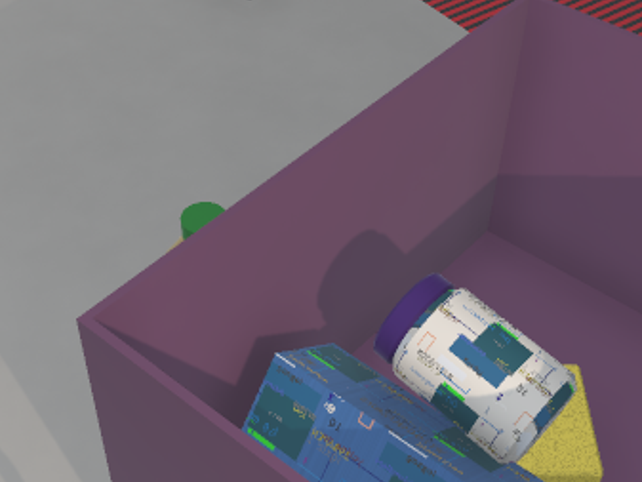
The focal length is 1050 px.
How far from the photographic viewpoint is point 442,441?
59.5cm

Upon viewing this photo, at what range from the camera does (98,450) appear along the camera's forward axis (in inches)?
27.74

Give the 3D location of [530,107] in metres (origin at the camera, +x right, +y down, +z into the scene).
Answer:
(0.151, -0.097, 0.768)

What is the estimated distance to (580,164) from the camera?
30.15 inches

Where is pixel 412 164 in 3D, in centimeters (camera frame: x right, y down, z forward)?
(6.0, -5.0, 69.7)

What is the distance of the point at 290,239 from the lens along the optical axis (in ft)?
2.017

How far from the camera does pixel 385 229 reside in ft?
2.335

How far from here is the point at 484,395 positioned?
1.878ft

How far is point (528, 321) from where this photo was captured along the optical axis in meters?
0.796

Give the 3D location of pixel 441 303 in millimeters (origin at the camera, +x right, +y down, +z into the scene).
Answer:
(67, 35, 592)

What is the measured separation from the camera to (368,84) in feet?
3.335

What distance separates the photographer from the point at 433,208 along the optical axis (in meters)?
0.758
